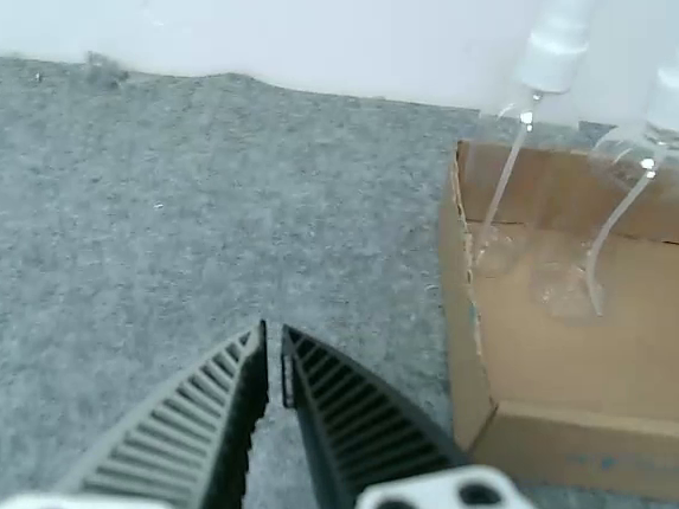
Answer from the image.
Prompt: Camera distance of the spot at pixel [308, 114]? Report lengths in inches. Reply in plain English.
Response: The range from the camera to the spot at pixel [308, 114] is 18.1 inches.

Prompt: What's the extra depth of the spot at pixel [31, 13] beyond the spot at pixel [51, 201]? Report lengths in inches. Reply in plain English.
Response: In this image, the spot at pixel [31, 13] is behind the spot at pixel [51, 201] by roughly 6.3 inches.

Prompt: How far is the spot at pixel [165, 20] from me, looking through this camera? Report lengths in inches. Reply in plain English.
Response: The depth at the spot at pixel [165, 20] is 20.2 inches.

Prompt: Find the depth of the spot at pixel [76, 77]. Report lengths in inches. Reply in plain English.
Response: Measured from the camera, the spot at pixel [76, 77] is 18.2 inches away.

